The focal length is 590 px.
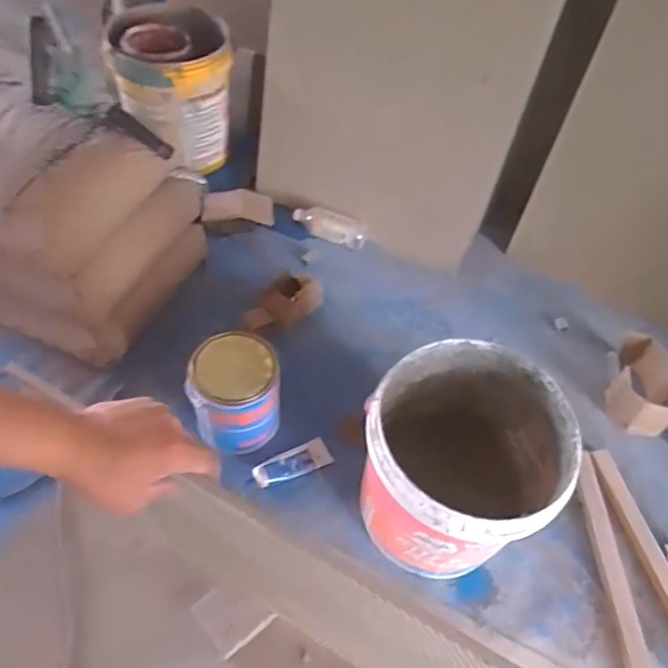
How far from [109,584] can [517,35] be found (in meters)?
1.377

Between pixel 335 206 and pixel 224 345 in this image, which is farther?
pixel 335 206

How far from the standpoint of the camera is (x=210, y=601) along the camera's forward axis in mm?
960

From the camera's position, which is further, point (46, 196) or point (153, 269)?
point (153, 269)

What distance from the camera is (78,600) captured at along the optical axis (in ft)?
3.132

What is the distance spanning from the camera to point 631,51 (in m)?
1.256

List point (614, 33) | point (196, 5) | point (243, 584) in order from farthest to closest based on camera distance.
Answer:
point (196, 5), point (614, 33), point (243, 584)

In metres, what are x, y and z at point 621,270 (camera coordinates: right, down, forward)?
(0.738, -0.162, 1.522)

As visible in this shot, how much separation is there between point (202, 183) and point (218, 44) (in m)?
0.347

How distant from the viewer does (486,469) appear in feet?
3.492

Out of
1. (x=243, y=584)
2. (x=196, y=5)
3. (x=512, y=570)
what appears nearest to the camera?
(x=243, y=584)

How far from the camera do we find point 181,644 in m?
0.930

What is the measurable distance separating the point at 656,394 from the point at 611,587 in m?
0.437

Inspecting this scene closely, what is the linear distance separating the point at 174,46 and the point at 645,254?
50.43 inches

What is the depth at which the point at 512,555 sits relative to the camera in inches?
43.08

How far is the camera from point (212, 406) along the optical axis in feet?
3.385

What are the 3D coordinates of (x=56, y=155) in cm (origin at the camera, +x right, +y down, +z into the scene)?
(-48.3, -31.0, 103.2)

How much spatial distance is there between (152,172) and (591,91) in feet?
3.187

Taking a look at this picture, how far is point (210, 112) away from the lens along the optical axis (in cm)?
146.8

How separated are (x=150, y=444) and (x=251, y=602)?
609 millimetres

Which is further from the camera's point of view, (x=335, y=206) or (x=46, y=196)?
(x=335, y=206)

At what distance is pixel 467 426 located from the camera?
1.055m

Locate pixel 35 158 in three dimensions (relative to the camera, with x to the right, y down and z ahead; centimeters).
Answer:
(-51.2, -30.1, 101.7)
